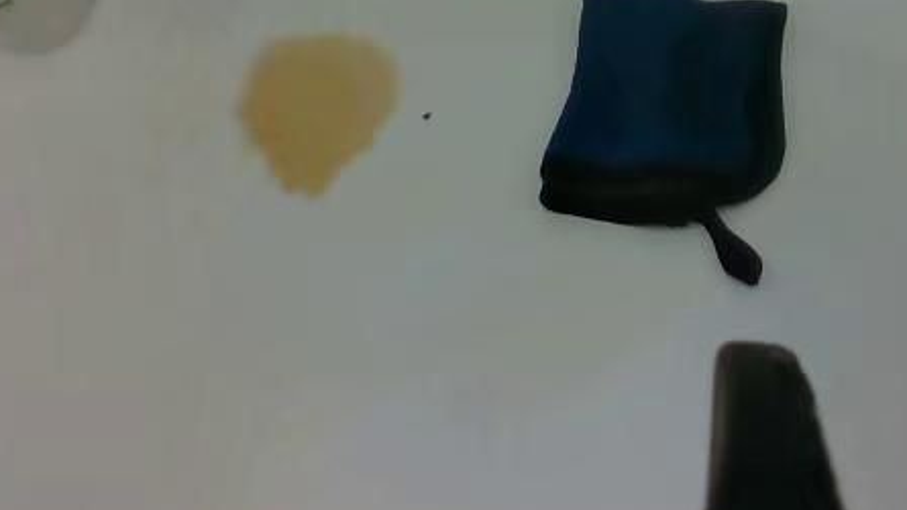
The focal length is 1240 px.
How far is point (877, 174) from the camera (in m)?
0.539
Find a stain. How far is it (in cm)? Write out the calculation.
Position in the image: (316, 105)
Edge pixels: (263, 150), (370, 44)
Apparent size = √((370 - 263)² + (150 - 44)²) = 151 px
Real size ≈ 7.6 cm
Depth = focal length · real size / apparent size = 1240 · 7.6 / 151 = 62.4 cm
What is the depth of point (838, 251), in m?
0.522
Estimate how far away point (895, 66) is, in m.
0.568
